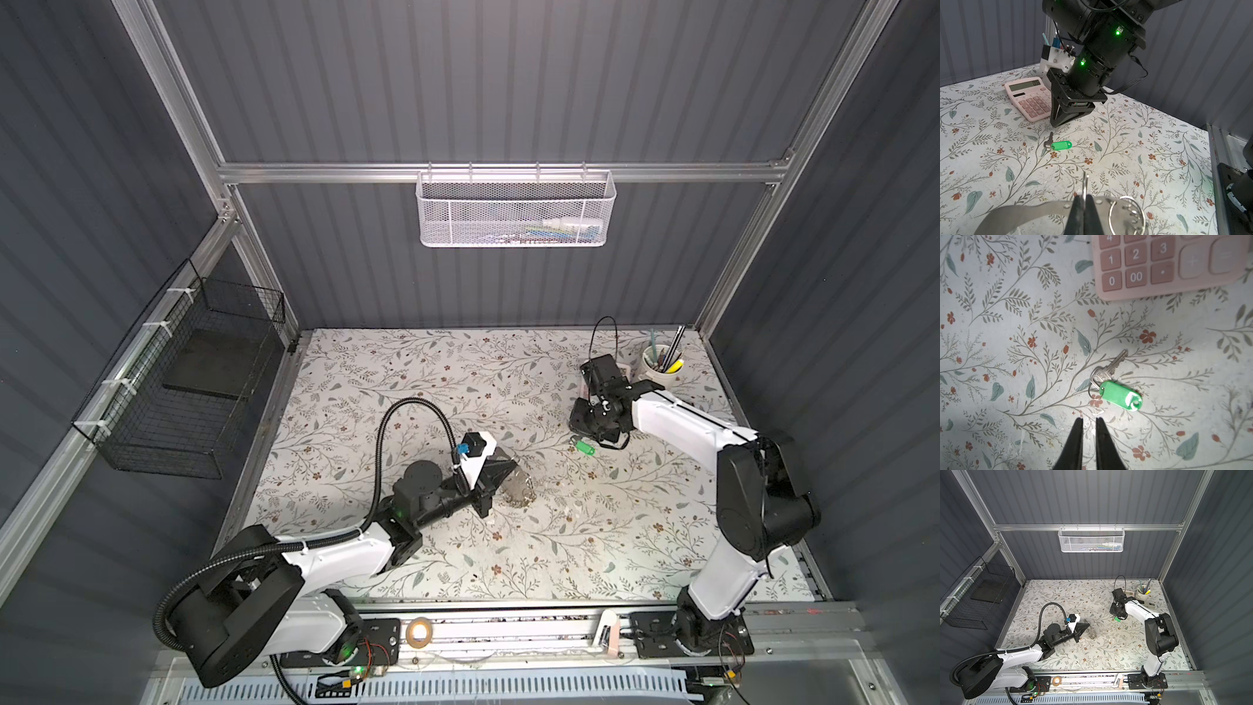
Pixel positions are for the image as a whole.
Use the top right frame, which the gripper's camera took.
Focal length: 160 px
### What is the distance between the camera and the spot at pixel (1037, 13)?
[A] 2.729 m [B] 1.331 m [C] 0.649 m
C

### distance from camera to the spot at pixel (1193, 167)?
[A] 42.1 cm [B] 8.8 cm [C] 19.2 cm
A

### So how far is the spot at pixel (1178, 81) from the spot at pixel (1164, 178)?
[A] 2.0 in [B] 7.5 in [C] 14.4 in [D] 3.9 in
C

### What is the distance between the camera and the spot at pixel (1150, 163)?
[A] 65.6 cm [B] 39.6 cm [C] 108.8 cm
B

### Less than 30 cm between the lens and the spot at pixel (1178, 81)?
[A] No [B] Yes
A

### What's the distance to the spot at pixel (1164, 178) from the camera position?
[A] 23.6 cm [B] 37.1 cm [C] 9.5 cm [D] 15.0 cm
B

